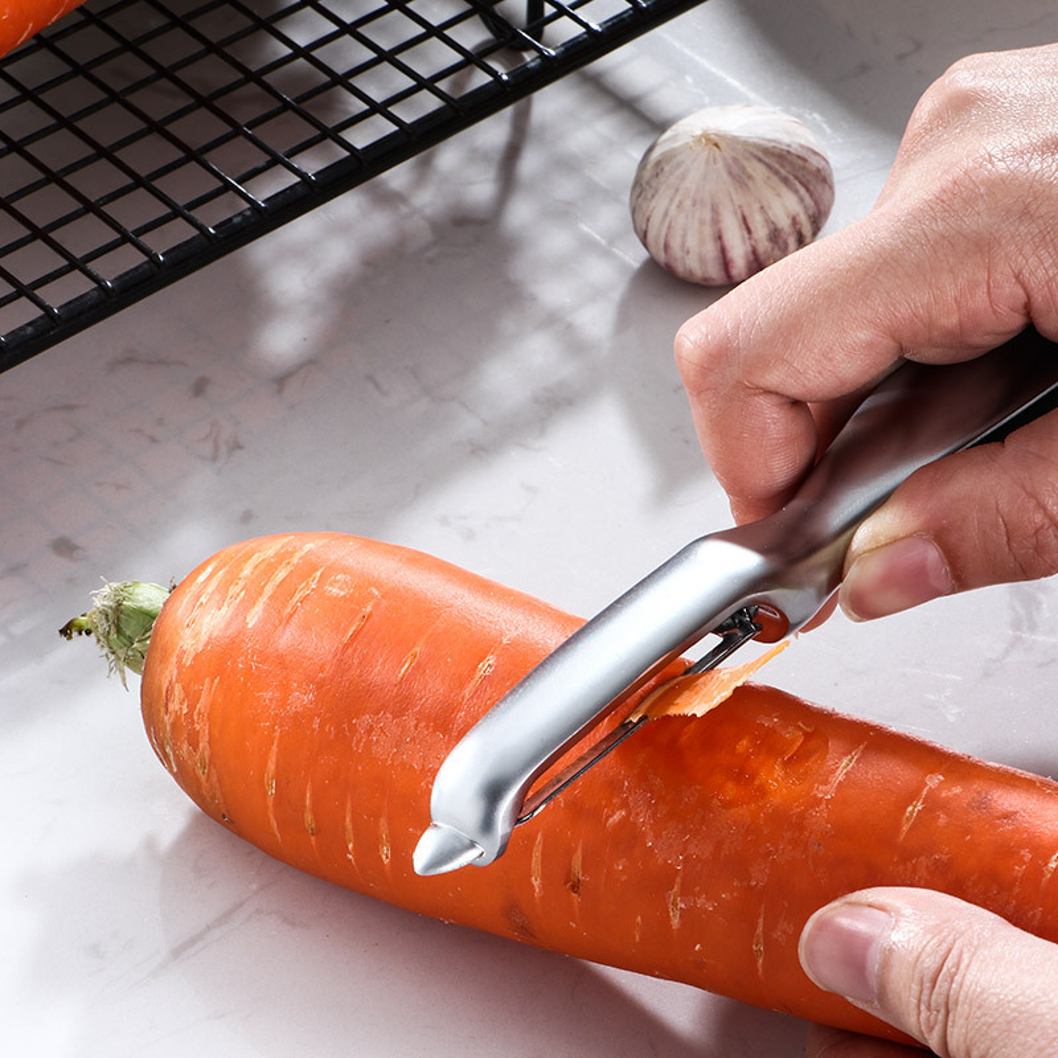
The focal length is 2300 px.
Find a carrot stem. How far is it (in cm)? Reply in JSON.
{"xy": [121, 623], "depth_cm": 37.8}
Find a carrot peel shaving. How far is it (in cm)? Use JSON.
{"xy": [701, 689], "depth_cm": 32.2}
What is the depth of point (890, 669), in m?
0.385
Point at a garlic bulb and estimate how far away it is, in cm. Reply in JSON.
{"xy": [732, 192], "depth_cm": 43.6}
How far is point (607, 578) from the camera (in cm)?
40.3
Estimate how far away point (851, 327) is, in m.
0.319
